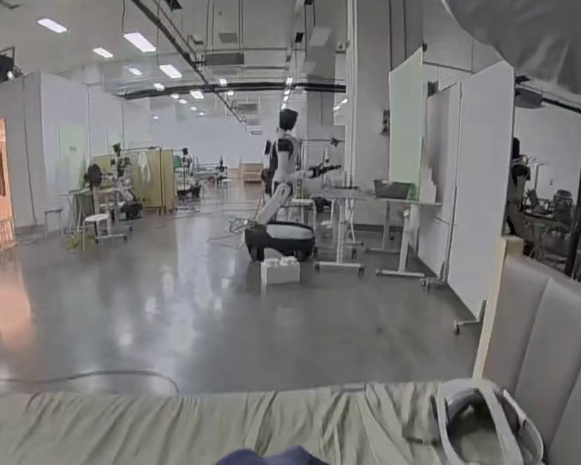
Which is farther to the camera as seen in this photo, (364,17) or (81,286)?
(364,17)

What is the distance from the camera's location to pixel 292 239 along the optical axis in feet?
12.663

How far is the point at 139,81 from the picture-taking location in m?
6.772

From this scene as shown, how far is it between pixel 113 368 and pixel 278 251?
2215 millimetres

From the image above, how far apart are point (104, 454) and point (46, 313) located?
100.50 inches

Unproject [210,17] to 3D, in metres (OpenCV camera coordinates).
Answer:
(-1.357, -4.045, 6.680)

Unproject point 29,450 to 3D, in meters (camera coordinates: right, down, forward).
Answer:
(-0.546, 0.413, 0.606)

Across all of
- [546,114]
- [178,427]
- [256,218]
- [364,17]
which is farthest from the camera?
[546,114]

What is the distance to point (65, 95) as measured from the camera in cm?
635.2

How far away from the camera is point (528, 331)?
2.330 feet

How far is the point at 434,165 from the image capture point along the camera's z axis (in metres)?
3.627

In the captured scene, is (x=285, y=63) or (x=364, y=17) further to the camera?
(x=285, y=63)

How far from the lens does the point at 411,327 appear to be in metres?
2.471

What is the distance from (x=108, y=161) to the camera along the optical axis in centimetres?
630.1

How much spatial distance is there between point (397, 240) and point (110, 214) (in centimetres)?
397.8

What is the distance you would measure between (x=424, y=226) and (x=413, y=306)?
129.7 centimetres

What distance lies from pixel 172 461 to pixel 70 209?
21.581 feet

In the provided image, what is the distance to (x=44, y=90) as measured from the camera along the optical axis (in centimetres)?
582.5

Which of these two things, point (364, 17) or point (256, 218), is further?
point (364, 17)

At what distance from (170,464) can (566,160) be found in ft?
28.854

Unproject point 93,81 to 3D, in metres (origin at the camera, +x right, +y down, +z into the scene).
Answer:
(-3.542, -3.045, 6.674)

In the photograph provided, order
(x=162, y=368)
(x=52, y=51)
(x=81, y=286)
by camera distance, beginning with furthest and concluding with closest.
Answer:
(x=52, y=51) → (x=81, y=286) → (x=162, y=368)

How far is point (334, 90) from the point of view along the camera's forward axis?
21.908 feet
